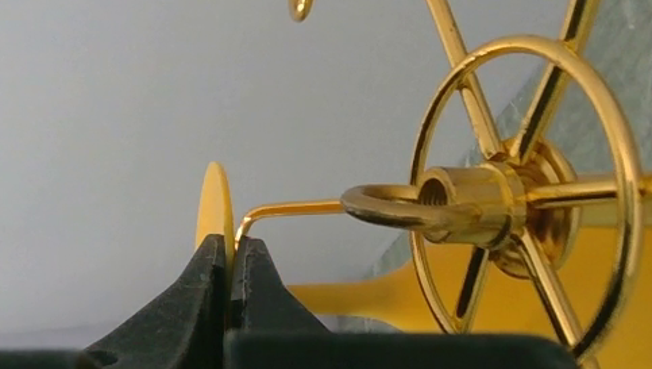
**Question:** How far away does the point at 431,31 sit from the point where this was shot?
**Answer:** The depth is 49.0 cm.

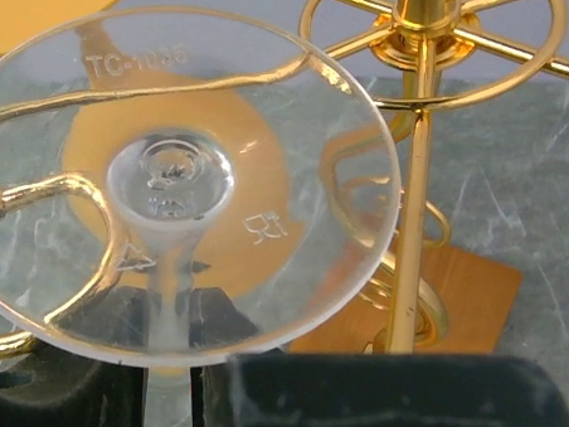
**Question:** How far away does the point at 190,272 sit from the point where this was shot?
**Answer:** The depth is 9.2 cm.

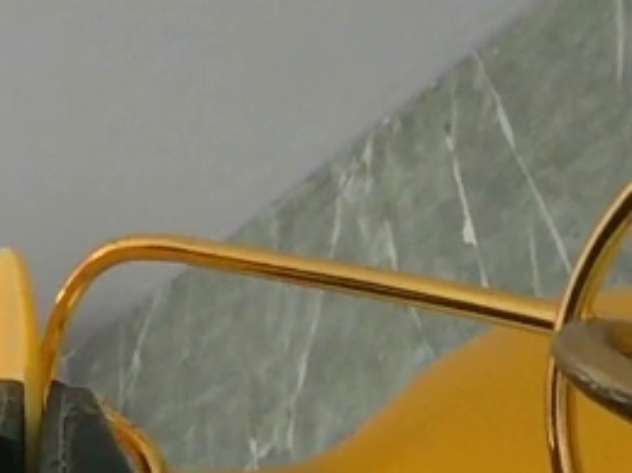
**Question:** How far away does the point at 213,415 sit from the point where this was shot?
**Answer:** The depth is 75.8 cm.

